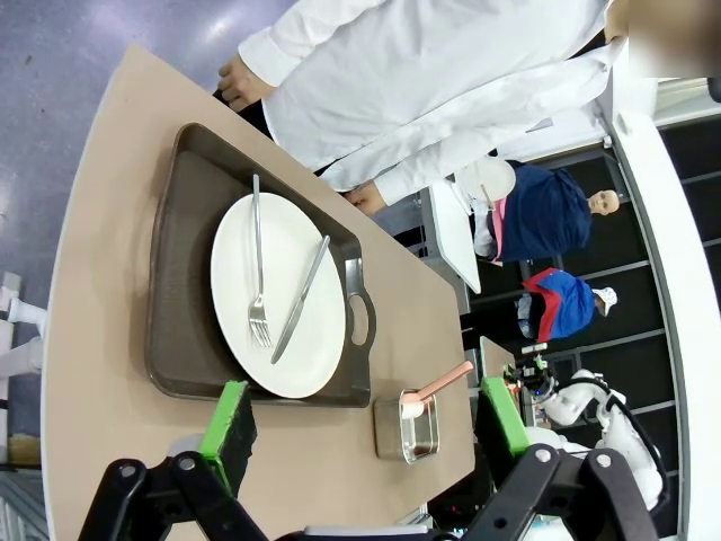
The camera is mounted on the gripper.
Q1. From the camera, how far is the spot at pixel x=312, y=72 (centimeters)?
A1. 62.1 cm.

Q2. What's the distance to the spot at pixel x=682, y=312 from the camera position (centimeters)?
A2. 334.7 cm.

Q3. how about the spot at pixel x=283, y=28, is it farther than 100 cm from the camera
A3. No.

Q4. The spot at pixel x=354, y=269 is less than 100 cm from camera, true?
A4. Yes.

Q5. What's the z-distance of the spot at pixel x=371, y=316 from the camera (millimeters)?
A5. 664 mm.

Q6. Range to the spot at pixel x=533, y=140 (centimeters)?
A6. 460.3 cm.

